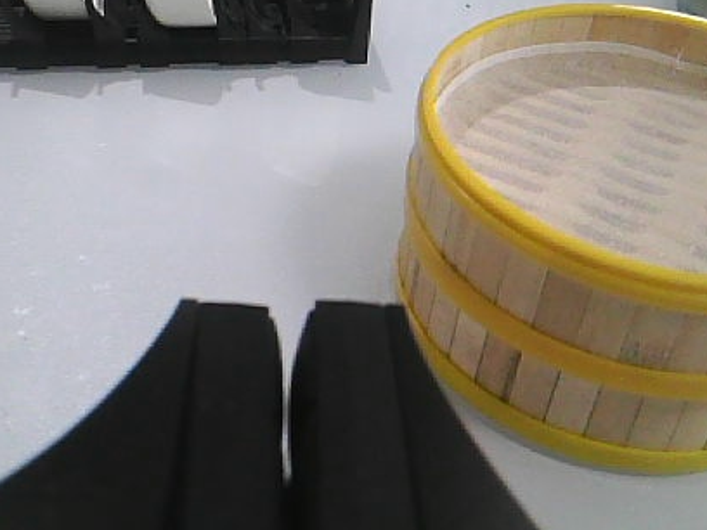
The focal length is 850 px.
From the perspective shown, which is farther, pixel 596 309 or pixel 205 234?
pixel 205 234

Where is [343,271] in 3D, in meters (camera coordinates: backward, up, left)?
(-0.503, -0.003, 0.006)

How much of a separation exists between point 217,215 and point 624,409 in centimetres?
26.2

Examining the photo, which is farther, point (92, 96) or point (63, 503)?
point (92, 96)

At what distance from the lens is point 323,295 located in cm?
48.7

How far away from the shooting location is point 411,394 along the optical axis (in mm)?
97

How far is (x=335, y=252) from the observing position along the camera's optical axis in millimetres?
514

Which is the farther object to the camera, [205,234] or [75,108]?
[75,108]

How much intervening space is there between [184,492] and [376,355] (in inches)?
1.24

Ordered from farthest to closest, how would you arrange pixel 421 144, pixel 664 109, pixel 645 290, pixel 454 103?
pixel 664 109 → pixel 454 103 → pixel 421 144 → pixel 645 290

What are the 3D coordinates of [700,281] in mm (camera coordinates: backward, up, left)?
(-336, -5, -130)

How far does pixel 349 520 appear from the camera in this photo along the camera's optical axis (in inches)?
3.06

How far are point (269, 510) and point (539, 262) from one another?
0.287 metres

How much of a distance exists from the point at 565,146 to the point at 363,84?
25.1cm

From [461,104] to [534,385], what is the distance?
0.471 ft

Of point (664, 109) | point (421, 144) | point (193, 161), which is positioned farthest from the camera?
point (193, 161)

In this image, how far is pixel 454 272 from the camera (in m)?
0.402

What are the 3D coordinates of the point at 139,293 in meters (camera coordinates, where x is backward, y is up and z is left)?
(-0.472, -0.016, 0.120)

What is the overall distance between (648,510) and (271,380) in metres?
0.354

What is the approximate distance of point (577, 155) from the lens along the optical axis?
1.445 feet

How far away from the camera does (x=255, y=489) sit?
0.081 metres

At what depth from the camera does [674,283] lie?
33.6cm

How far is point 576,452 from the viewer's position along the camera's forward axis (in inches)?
16.51
